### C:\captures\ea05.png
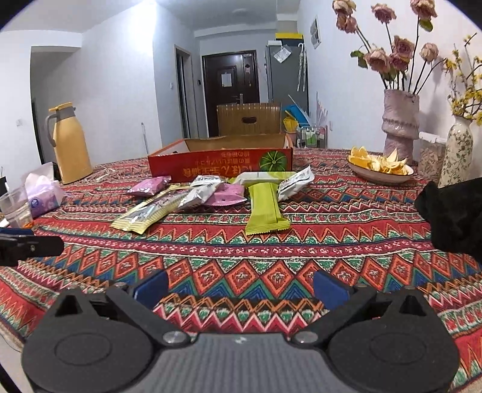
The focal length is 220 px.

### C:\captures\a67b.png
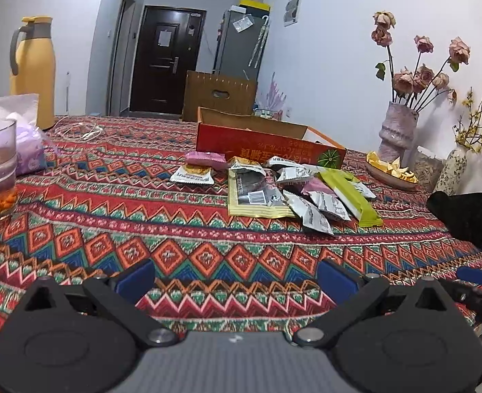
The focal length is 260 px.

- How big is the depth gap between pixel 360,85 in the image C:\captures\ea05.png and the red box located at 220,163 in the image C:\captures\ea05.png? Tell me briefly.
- It's 54 cm deeper.
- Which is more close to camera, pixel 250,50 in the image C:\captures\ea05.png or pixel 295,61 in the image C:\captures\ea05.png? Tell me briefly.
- Pixel 295,61 in the image C:\captures\ea05.png is closer.
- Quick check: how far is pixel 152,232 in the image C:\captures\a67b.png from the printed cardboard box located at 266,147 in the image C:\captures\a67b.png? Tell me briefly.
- Approximately 31 cm.
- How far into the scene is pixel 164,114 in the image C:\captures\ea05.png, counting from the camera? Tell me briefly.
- 273 cm.
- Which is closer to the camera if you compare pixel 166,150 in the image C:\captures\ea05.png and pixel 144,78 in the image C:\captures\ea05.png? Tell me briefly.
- Pixel 166,150 in the image C:\captures\ea05.png, it seems.
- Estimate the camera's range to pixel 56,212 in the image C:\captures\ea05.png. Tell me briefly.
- I'd estimate 41 cm.
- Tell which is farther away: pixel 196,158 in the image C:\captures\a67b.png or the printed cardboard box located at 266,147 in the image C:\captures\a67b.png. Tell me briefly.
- I'd go with the printed cardboard box located at 266,147 in the image C:\captures\a67b.png.
